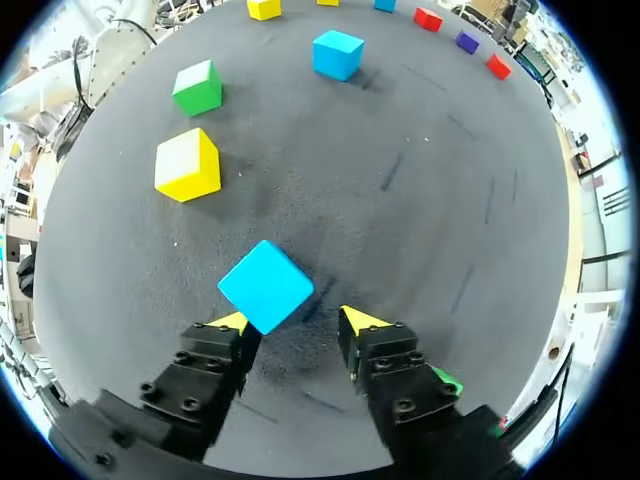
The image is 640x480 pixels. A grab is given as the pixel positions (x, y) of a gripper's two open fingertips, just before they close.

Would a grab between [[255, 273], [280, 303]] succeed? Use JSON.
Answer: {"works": false, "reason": "too_narrow"}

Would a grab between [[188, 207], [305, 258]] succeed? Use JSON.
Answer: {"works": false, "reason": "finger_hits_object"}

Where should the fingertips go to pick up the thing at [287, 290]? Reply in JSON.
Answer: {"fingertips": [[239, 246], [311, 318]]}

